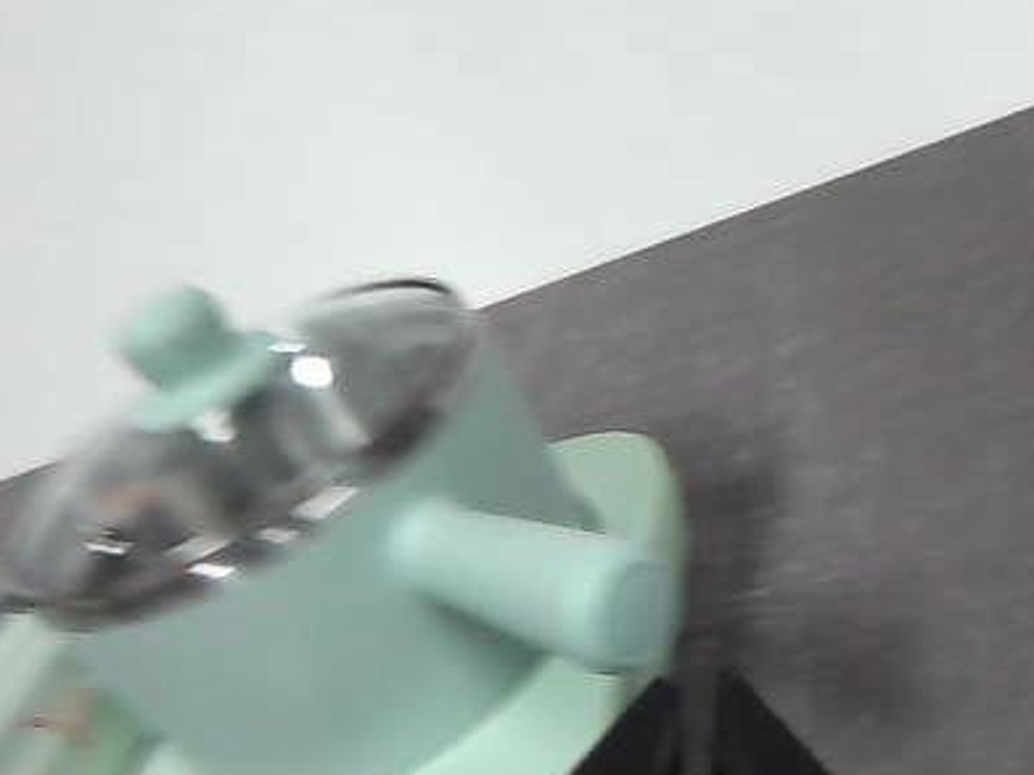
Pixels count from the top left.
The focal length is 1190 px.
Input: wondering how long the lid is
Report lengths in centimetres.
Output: 15.1 centimetres.
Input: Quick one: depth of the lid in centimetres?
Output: 34.8 centimetres.
